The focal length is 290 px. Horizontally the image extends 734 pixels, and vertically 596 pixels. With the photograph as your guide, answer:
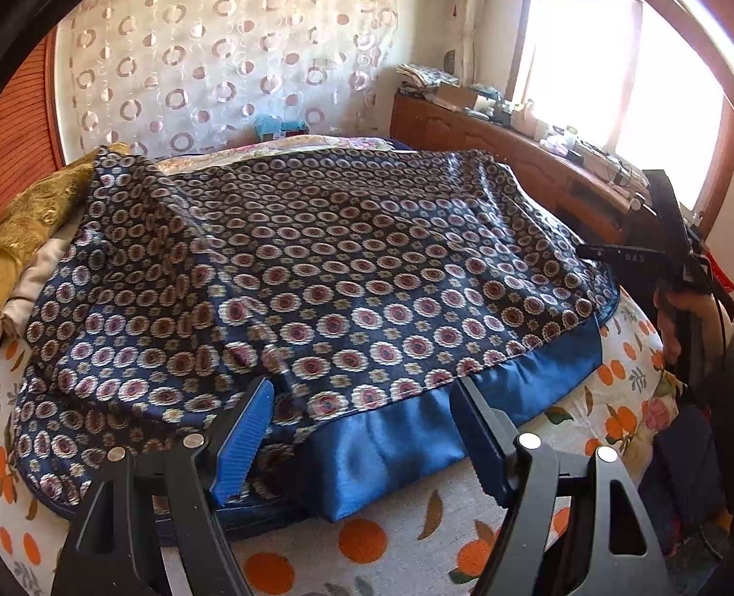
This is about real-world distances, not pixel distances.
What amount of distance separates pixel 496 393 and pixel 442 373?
0.114 ft

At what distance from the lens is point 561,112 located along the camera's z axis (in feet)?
3.883

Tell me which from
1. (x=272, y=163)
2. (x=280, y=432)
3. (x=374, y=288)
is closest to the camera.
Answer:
(x=280, y=432)

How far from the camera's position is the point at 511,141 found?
1224mm

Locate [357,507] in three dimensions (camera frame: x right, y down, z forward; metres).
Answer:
(-0.003, 0.077, 0.088)

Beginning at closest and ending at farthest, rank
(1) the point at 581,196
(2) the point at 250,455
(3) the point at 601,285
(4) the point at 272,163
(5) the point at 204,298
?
1. (2) the point at 250,455
2. (5) the point at 204,298
3. (3) the point at 601,285
4. (4) the point at 272,163
5. (1) the point at 581,196

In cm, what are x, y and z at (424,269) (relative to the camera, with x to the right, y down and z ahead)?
(4.1, -2.0, 20.7)

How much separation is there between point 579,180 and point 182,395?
4.809 ft

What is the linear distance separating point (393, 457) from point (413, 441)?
0.041 ft

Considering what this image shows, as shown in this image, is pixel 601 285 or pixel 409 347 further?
pixel 601 285

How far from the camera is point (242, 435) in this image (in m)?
0.076

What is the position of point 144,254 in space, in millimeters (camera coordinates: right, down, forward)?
(-170, -35, 174)

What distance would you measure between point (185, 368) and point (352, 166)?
0.281 m

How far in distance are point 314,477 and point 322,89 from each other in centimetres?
216.1

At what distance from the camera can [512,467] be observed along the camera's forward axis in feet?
0.201

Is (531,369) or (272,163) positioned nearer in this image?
(531,369)

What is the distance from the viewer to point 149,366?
0.399ft

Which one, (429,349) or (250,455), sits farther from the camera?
(429,349)

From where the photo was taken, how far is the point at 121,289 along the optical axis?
0.154m

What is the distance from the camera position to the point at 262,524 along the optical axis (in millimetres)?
86

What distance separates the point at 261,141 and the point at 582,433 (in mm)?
2008

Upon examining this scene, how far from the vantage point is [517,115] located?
4.404ft

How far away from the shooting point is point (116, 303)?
146mm
